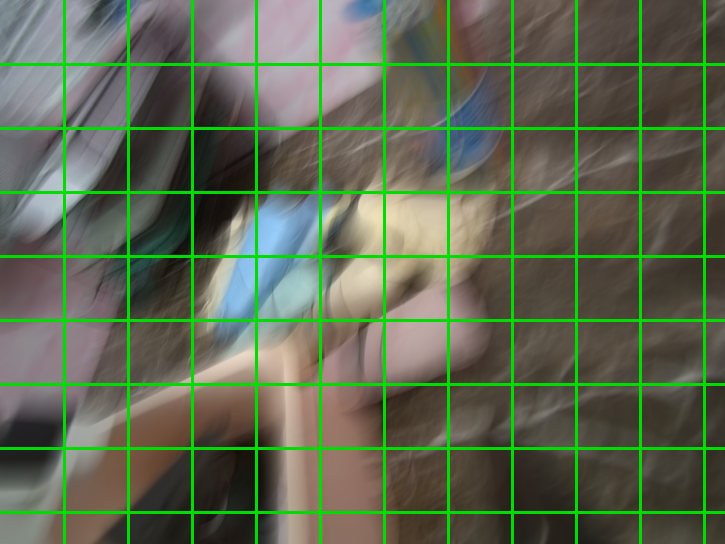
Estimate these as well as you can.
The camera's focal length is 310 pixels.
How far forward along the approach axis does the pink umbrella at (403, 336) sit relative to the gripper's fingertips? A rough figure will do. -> 14 centimetres
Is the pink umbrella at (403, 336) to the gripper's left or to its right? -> right
